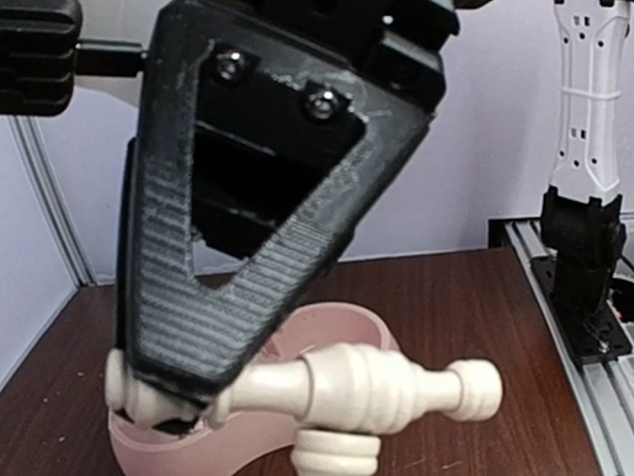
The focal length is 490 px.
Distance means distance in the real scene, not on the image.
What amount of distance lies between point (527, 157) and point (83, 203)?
28.30 inches

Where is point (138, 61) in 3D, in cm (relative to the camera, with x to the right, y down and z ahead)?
(-5.0, -5.0, 12.7)

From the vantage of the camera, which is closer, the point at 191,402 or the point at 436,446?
the point at 191,402

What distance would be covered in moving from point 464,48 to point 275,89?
58.8 centimetres

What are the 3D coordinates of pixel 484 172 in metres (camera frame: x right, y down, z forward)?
(0.244, -0.098, 0.683)

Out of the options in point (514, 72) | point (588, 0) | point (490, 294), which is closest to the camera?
point (588, 0)

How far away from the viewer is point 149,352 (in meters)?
0.067

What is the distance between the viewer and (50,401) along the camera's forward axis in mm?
527

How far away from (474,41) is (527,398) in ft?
1.486

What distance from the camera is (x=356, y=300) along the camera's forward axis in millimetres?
611

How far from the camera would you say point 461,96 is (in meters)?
0.635

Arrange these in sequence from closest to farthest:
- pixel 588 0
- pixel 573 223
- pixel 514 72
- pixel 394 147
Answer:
1. pixel 394 147
2. pixel 588 0
3. pixel 573 223
4. pixel 514 72

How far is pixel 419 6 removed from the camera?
0.108 meters

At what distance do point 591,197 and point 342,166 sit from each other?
15.86 inches

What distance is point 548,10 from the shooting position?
0.564 meters

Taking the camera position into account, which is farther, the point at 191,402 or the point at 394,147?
the point at 394,147

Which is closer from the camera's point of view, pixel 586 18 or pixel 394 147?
pixel 394 147

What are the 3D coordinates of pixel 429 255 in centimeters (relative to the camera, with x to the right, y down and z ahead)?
(15.7, 2.4, 67.2)

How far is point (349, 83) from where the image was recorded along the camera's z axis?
0.105 m

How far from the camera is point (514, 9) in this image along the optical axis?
57.0 cm

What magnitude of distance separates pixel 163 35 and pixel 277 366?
0.071 metres

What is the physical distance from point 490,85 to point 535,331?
0.337 metres

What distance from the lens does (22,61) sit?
107 millimetres
